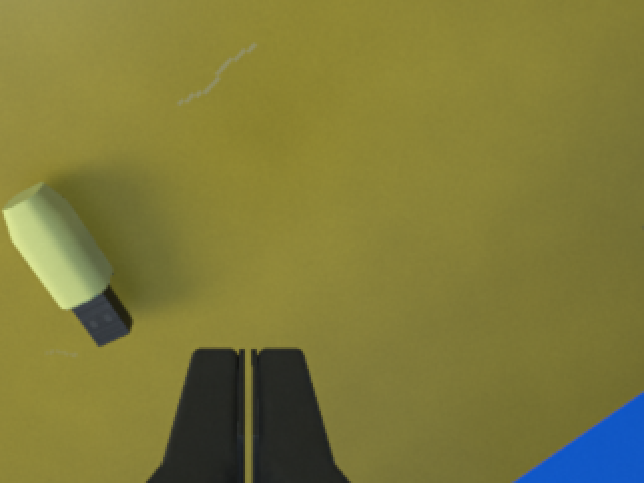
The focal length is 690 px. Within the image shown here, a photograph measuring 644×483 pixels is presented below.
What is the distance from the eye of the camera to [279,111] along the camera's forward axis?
137mm

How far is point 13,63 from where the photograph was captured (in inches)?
5.03

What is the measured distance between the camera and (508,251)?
15.7 centimetres

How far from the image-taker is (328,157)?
14.3 centimetres

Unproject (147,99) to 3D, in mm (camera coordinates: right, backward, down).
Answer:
(-35, -134, -28)

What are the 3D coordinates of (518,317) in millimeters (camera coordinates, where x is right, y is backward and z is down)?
(44, -165, 17)

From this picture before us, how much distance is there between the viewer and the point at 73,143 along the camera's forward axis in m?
0.14

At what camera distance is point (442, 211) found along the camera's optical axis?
0.496 ft

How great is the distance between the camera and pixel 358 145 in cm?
14.2

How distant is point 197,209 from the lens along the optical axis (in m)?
0.15
